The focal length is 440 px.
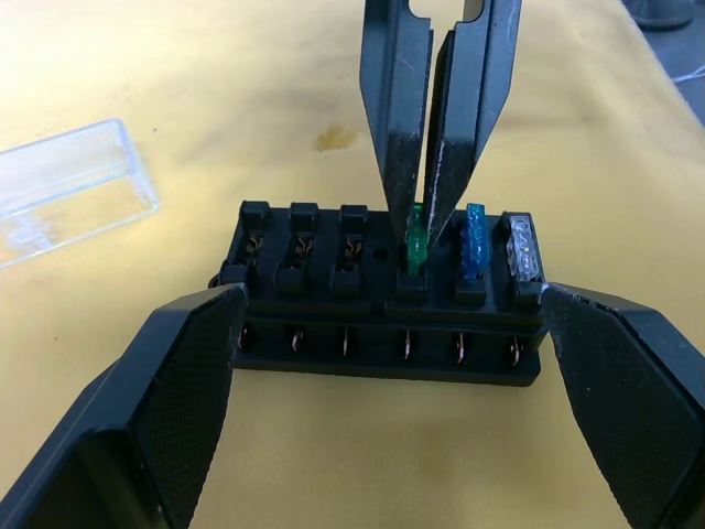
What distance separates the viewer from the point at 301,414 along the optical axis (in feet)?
0.377

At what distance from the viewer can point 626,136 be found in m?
0.176

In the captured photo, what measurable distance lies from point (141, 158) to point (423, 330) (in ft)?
0.464

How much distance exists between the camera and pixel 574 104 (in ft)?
0.620

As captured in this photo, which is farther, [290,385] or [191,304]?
[290,385]

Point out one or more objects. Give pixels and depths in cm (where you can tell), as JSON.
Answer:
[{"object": "green fuse", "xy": [418, 237], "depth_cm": 10.5}, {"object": "box", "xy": [386, 332], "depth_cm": 11.1}, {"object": "clear cover", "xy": [66, 187]}]

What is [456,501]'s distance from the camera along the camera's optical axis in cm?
10.0

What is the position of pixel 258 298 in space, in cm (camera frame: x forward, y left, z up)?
(10.9, 2.4, -0.8)

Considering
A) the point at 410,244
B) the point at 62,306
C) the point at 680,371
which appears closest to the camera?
the point at 680,371

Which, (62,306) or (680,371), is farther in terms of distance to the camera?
(62,306)

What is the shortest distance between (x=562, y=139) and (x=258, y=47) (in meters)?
0.160

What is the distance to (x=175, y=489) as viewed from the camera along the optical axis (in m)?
0.065

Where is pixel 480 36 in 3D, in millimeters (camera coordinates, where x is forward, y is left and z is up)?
(87, -26, 47)

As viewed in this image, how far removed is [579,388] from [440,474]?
0.137ft

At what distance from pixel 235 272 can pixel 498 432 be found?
0.078m

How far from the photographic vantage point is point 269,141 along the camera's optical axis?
0.598 feet

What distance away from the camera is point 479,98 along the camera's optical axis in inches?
3.57

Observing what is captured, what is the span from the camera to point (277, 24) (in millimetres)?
243
